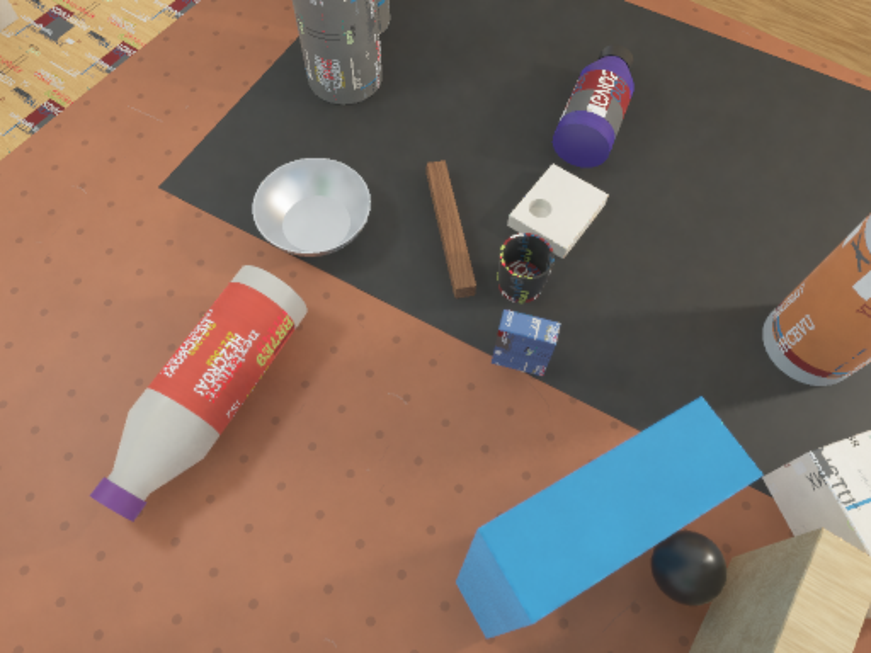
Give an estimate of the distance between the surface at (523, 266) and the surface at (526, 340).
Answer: roughly 9 cm
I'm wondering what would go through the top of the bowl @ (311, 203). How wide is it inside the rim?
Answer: roughly 9 cm
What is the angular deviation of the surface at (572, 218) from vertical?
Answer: roughly 90°
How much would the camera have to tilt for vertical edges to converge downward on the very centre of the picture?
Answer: roughly 26°
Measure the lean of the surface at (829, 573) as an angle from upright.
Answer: roughly 90°
